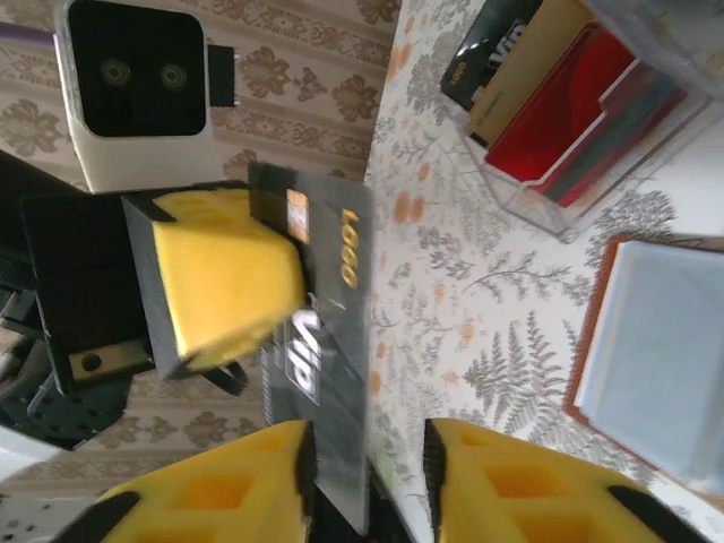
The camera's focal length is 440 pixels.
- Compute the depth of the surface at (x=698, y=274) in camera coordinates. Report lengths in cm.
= 18.7
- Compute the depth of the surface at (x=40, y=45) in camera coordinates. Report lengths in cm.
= 52.5
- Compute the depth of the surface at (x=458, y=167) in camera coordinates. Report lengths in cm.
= 40.1
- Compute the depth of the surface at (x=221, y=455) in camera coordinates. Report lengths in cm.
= 7.4
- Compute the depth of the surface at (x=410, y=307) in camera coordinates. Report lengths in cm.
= 45.4
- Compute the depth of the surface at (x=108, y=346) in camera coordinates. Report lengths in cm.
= 15.4
